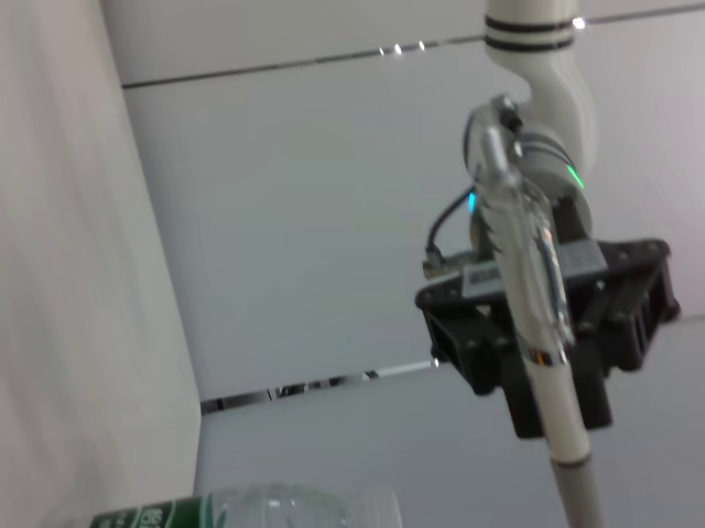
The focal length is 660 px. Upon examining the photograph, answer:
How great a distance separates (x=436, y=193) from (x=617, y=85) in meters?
0.26

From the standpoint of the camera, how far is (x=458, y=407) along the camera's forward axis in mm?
839

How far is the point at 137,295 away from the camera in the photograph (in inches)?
25.05

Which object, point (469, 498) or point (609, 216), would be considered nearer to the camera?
point (469, 498)

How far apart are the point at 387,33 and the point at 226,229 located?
30.6cm

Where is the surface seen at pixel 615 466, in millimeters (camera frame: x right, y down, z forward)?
(269, 212, 710)

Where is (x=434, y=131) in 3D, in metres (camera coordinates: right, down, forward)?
(0.092, -0.167, 0.826)

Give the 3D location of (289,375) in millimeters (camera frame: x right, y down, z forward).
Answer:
(-97, 151, 915)

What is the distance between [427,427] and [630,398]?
24.7 cm

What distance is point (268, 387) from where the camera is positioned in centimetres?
91.7

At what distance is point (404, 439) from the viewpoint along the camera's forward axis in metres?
0.80

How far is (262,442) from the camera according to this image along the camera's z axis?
831 millimetres

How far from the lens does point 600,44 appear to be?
2.695 ft

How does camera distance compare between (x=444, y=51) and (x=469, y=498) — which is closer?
(x=469, y=498)

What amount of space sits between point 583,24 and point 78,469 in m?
0.73

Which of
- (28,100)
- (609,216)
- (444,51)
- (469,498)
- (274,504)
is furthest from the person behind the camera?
(609,216)

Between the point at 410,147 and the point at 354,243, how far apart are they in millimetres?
141

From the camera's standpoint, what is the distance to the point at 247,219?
835mm

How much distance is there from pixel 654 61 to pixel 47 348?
0.77 metres

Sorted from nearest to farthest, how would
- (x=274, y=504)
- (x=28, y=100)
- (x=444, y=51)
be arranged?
1. (x=274, y=504)
2. (x=28, y=100)
3. (x=444, y=51)

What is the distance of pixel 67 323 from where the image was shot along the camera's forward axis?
432mm

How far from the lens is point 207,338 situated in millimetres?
884

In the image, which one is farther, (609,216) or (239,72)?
(609,216)
